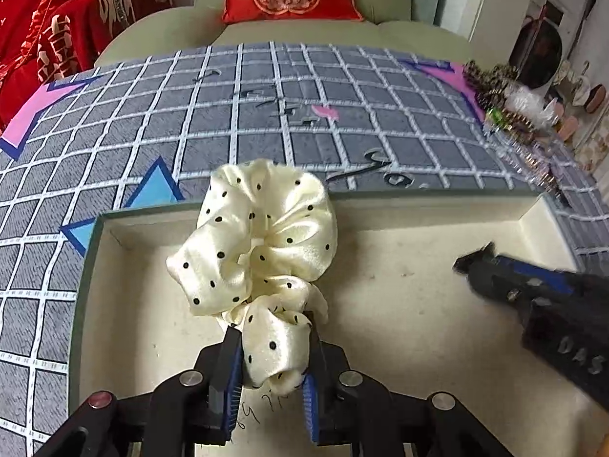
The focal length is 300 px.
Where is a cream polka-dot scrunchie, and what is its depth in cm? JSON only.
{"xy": [264, 237], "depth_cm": 12.2}
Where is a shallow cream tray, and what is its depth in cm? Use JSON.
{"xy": [408, 323], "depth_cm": 13.8}
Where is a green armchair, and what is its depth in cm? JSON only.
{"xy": [161, 36], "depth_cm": 50.0}
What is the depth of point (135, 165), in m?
0.199
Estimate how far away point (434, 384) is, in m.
0.121
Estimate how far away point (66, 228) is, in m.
0.169
